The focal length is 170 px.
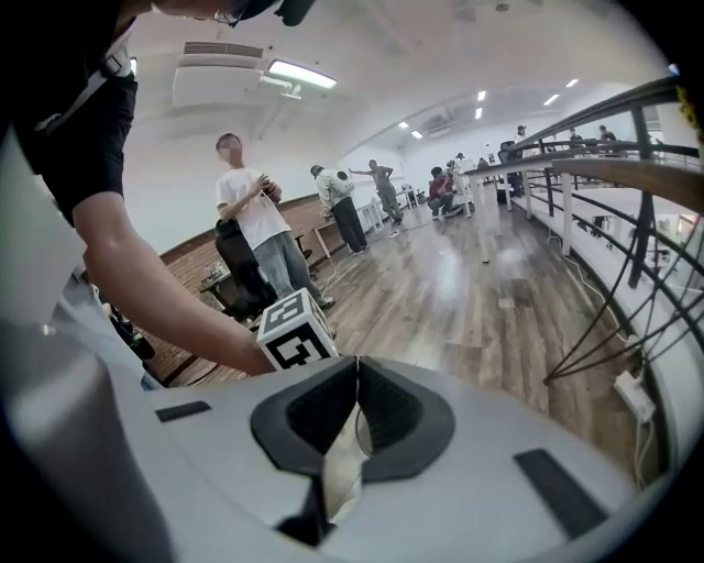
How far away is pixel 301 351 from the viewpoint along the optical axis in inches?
6.02

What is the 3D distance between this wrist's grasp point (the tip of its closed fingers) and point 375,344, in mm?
932

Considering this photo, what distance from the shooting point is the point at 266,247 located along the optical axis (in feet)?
3.625

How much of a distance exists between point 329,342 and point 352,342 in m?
0.960

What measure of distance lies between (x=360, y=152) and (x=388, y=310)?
4898 mm

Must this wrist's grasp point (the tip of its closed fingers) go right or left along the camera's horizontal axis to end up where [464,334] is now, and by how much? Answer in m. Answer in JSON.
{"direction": "right", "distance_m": 0.569}

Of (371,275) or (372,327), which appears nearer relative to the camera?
(372,327)

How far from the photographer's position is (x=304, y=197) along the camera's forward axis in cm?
310.6

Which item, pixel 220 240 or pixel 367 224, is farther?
pixel 367 224

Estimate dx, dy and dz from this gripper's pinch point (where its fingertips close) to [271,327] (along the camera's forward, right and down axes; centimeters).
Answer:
(4.8, -8.1, -0.1)

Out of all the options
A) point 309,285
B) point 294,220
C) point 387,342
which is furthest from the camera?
point 294,220

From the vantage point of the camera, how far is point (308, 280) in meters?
1.443

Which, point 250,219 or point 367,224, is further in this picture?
point 367,224

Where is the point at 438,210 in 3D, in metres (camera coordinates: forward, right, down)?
(3.056, 1.653, -1.352)

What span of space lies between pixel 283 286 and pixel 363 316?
2.173 ft

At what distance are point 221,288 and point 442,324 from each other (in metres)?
2.474

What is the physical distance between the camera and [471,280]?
1.099 meters

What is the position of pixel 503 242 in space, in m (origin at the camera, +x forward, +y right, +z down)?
(1.342, 1.478, -0.348)

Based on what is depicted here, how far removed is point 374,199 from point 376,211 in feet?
1.779

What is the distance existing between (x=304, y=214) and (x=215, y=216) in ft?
5.379

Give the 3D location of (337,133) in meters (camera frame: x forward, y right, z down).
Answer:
(3.208, -0.475, -3.408)

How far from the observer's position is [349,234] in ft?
9.355

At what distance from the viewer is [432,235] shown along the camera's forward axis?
2319mm

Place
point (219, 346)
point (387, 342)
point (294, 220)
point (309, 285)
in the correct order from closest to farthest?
point (219, 346) < point (387, 342) < point (309, 285) < point (294, 220)

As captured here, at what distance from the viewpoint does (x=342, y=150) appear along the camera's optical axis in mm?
3419

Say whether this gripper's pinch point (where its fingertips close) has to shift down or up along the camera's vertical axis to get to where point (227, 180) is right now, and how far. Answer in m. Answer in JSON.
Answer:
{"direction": "up", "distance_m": 0.736}

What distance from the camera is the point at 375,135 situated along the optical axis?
2.924m
